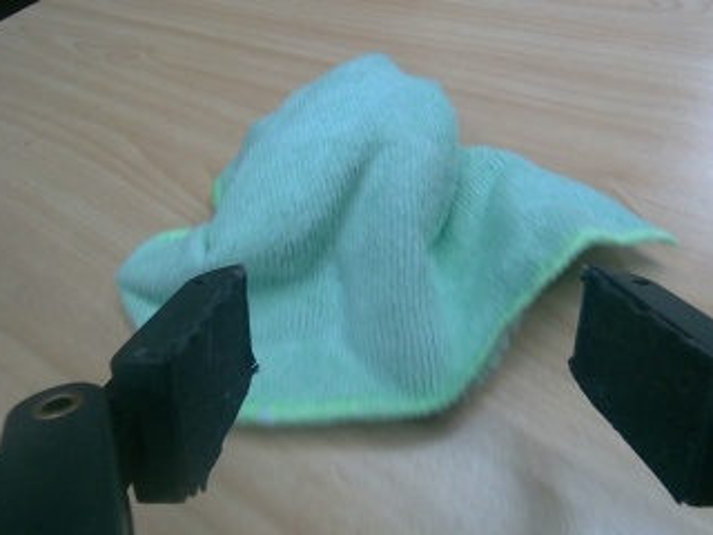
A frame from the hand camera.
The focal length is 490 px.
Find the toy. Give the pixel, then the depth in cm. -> I can't tell, because I don't see any toy.
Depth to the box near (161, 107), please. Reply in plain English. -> The camera can't see the box from here.
Give a pixel on the cloth, and its distance along the optical axis in cm. -> (379, 268), 15 cm
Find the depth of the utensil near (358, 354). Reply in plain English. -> The camera can't see the utensil from here.
Less than 10 cm from the camera: is that where point (292, 114) is? (Y/N) -> N
